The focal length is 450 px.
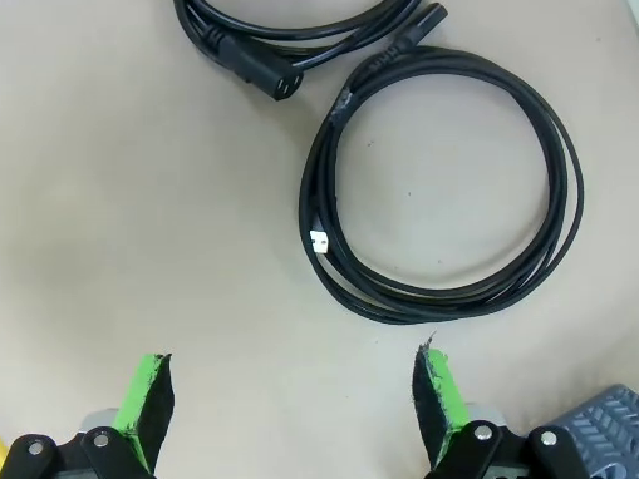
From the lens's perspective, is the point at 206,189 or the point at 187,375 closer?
the point at 206,189

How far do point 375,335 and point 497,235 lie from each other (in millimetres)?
100

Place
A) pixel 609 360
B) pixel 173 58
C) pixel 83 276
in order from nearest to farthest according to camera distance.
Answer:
pixel 173 58 < pixel 83 276 < pixel 609 360

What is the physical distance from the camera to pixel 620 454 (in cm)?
23.4

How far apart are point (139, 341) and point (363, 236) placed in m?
0.160

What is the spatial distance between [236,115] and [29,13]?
16.3 cm

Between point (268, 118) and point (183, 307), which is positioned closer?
point (268, 118)

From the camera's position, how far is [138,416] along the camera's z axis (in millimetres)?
101

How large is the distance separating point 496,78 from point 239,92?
14.9 centimetres

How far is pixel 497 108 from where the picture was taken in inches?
10.03

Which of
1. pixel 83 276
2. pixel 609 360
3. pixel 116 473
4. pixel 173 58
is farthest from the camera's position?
pixel 609 360

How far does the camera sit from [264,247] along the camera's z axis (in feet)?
0.879

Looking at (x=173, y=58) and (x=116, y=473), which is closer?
(x=116, y=473)

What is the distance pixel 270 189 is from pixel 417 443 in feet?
0.681

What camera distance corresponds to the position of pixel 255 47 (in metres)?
0.220

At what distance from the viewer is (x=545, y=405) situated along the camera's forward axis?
30.2cm

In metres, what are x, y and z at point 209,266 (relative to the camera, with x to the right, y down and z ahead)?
(-0.067, 0.016, 0.269)

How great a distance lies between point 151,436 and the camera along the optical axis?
4.15 inches

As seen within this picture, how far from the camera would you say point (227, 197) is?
0.855ft

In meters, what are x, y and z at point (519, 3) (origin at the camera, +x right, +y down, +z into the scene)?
(0.127, -0.148, 0.240)

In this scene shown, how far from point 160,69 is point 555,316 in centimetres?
30.4

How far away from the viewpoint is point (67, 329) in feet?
0.903

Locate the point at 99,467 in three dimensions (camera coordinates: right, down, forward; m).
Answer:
(-0.046, 0.049, 0.080)
